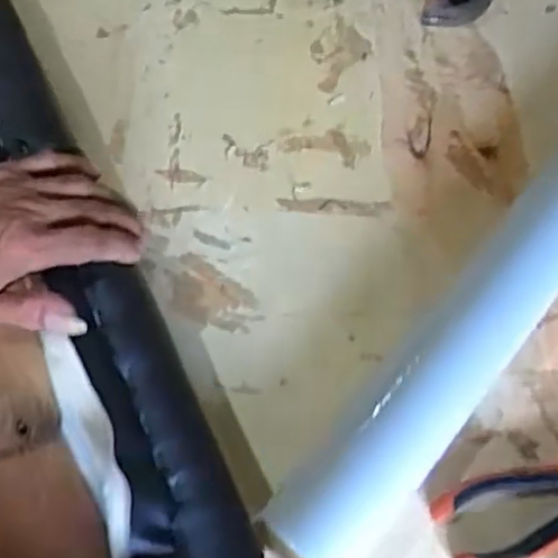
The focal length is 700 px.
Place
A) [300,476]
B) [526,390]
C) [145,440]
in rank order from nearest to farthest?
1. [145,440]
2. [300,476]
3. [526,390]

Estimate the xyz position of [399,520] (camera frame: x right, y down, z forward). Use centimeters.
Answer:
(7.9, 16.2, 51.5)

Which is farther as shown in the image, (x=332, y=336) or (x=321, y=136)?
(x=321, y=136)

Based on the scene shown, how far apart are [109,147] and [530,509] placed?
0.421 m

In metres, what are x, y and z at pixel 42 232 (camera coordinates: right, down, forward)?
(-0.145, -0.028, 0.416)

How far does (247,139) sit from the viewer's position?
601 millimetres

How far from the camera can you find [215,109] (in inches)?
23.84

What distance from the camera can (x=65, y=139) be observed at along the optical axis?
482 mm

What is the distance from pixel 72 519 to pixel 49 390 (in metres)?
0.076

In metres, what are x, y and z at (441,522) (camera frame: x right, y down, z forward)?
(0.108, 0.164, 0.522)

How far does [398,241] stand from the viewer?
58.1cm

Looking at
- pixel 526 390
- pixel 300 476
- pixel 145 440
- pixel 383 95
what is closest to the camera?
pixel 145 440

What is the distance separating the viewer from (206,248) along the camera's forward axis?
56.5 cm

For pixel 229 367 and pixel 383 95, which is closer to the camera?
pixel 229 367

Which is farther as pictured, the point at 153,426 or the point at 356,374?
the point at 356,374

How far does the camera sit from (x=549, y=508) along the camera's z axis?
534 millimetres

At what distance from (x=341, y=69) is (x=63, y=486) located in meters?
0.430

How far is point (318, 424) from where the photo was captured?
0.532m

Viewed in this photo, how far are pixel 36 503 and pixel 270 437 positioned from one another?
181 millimetres

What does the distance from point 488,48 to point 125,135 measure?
341mm

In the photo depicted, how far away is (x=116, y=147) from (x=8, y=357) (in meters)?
0.228

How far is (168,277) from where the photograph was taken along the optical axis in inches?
21.96

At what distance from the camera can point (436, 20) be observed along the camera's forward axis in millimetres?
658
